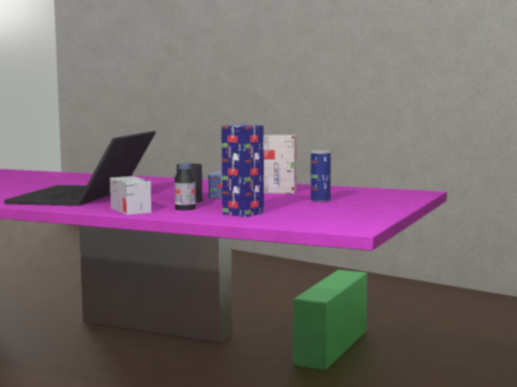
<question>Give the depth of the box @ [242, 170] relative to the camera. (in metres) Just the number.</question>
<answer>1.78</answer>
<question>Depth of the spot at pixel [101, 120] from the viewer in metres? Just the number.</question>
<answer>6.63</answer>
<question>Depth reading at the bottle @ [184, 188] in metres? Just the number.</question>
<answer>1.89</answer>
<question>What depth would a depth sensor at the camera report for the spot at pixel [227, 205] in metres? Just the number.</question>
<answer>1.82</answer>
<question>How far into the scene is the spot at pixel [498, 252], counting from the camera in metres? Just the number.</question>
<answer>4.52</answer>
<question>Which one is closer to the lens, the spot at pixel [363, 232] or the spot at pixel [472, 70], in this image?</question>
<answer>spot at pixel [363, 232]</answer>
